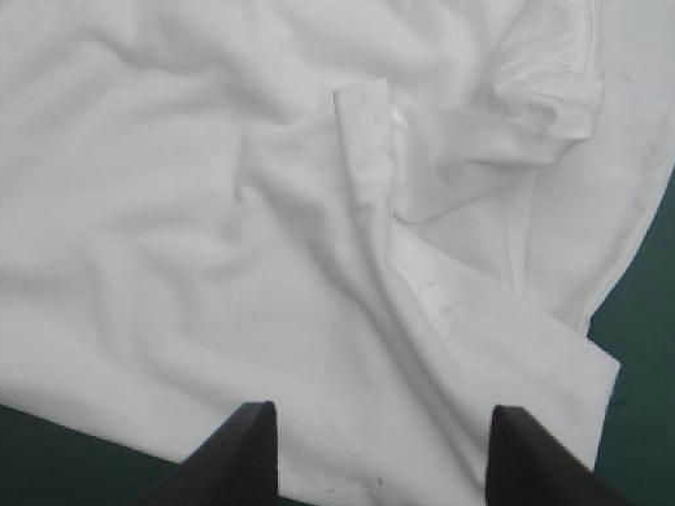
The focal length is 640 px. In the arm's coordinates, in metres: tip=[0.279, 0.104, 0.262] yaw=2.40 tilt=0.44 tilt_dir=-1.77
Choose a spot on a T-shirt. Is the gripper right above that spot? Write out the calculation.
T-shirt: pixel (222, 195)
Going straight down, the gripper lands at: (466, 359)
Offset right in the picture ≈ -0.121 m
Offset up in the picture ≈ 0.075 m
Picture right, in the arm's axes = (cos(yaw), sin(yaw)) = (cos(2.40), sin(2.40)) = (-0.737, 0.675)
Picture up, in the arm's axes = (-sin(yaw), cos(yaw)) = (-0.675, -0.737)
Move = offset right · picture right + offset up · picture up = -0.121 · (-0.737, 0.675) + 0.075 · (-0.675, -0.737) = (0.039, -0.137) m
Target = tip + move = (0.279, 0.104) + (0.039, -0.137) = (0.318, -0.033) m
Distance to move = √(0.039² + (-0.137)²) = 0.142 m
Lined up (within 0.02 m)? 0.142 ≥ 0.02, so no
